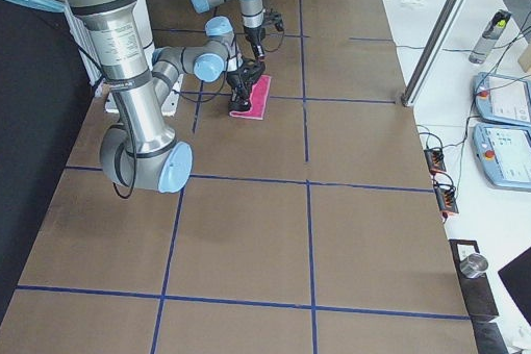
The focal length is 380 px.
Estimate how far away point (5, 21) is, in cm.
101.0
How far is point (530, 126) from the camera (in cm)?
149.5
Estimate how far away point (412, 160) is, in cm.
130.1
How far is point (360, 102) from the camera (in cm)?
146.4
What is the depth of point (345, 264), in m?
1.083
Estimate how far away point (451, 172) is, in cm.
139.8
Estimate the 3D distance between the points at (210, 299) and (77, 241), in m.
0.431
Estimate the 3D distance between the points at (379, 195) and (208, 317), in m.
0.650
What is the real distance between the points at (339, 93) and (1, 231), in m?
1.248
